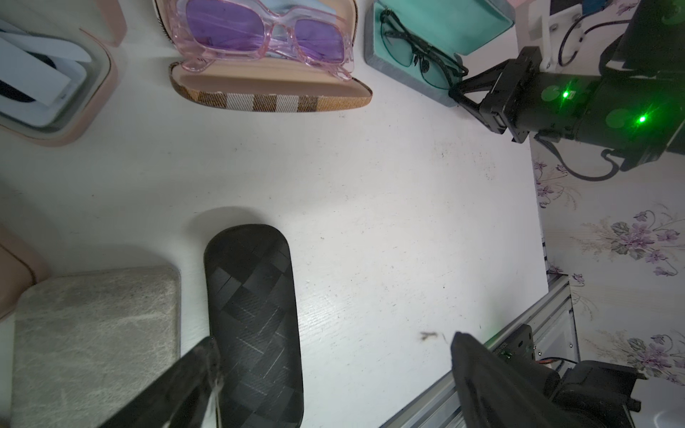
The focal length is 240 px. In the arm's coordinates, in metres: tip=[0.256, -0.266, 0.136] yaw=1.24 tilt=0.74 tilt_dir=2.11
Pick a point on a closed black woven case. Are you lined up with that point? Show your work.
Closed black woven case: pixel (252, 315)
Spot straight below the gripper: (275, 293)
Offset right in the image ≈ -0.016 m
Offset up in the image ≈ -0.013 m
Image right, in the arm's axes = (cos(yaw), sin(yaw)) = (cos(1.24), sin(1.24)) = (0.325, 0.946)
Image up, in the arm's axes = (-sin(yaw), cos(yaw)) = (-0.946, 0.325)
Move = offset right · image right + offset up · image up = -0.016 · (0.325, 0.946) + (-0.013) · (-0.946, 0.325) = (0.007, -0.019) m
Target = tip + move = (0.256, -0.266) + (0.007, -0.019) = (0.263, -0.285) m
Length of the move = √(0.007² + (-0.019)²) = 0.02025 m
Lined up (within 0.02 m)? 0.02025 ≥ 0.02, so no
